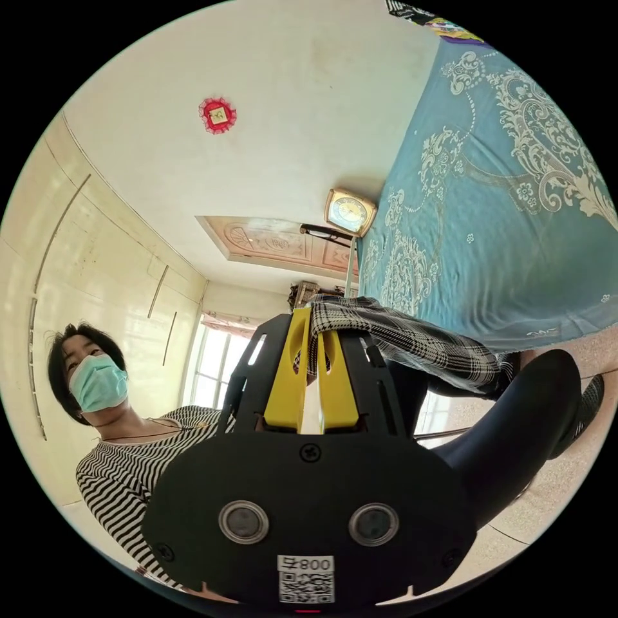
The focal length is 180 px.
What's the distance from my viewpoint to the spot at pixel (x=355, y=403)? I need it in centimeters. Answer in JSON.
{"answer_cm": 6.5}
Please report the distance between the lens and the spot at pixel (x=236, y=210). I need it in centimeters. Answer in JSON.
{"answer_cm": 144.2}
Work out how far the spot at pixel (x=435, y=174) is from the camera's viewpoint. I need it in centimeters. Answer in JSON.
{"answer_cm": 39.2}
How far away from the viewer does the spot at pixel (x=439, y=296) sit? I need it in centimeters. Answer in JSON.
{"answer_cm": 37.8}
Checking: how far is the spot at pixel (x=327, y=255) from my camera right now? I need it in centimeters. Answer in JSON.
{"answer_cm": 208.5}
Estimate depth: the spot at pixel (x=351, y=214). I need it in centimeters. Answer in JSON.
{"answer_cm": 118.6}
